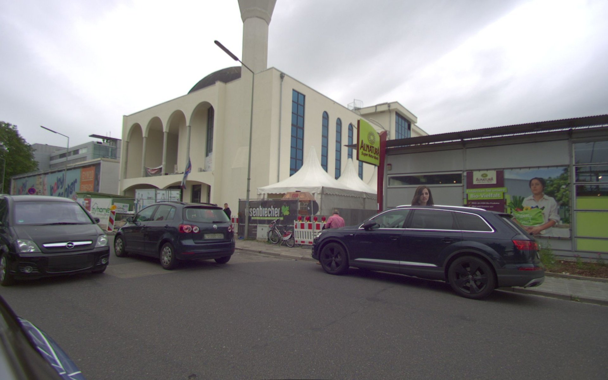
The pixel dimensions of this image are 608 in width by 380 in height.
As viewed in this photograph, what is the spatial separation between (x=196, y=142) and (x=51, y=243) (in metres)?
26.0

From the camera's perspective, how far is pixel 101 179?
39969 millimetres

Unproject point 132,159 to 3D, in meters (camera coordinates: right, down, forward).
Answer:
(-19.77, -3.39, 37.55)

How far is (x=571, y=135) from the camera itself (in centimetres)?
1223

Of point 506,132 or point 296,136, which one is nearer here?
point 506,132

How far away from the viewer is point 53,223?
21.3 ft

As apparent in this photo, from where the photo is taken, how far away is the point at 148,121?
33864mm

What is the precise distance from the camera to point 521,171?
13.1 metres

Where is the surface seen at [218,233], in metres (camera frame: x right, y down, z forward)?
(-1.85, 0.99, 7.21)

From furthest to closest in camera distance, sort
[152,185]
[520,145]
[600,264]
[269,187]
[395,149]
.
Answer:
[152,185]
[269,187]
[395,149]
[520,145]
[600,264]

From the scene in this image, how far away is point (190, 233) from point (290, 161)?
708 inches

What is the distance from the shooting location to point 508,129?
12.7 m

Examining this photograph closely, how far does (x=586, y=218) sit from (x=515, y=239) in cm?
934

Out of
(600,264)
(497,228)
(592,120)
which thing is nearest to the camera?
(497,228)

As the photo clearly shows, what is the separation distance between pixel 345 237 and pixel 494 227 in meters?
3.03

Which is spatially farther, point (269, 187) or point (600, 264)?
point (269, 187)

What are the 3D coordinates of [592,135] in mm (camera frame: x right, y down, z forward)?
(10949, -1930, 11789)

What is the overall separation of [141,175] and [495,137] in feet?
107

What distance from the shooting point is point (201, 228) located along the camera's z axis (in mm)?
6955

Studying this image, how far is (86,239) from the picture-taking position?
259 inches

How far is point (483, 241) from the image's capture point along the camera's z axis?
224 inches

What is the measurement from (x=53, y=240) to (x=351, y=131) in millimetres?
29605

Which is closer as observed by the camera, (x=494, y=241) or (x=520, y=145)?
(x=494, y=241)
